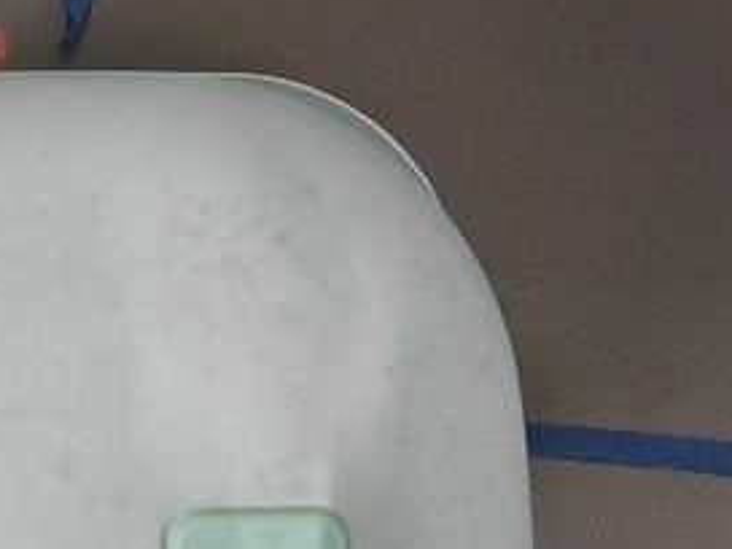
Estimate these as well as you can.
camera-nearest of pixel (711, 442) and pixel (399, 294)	pixel (399, 294)
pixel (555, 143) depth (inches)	13.7
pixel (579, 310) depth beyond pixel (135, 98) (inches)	7.0
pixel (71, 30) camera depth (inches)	13.6
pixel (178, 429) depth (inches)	6.8
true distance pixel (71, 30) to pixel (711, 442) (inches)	8.4
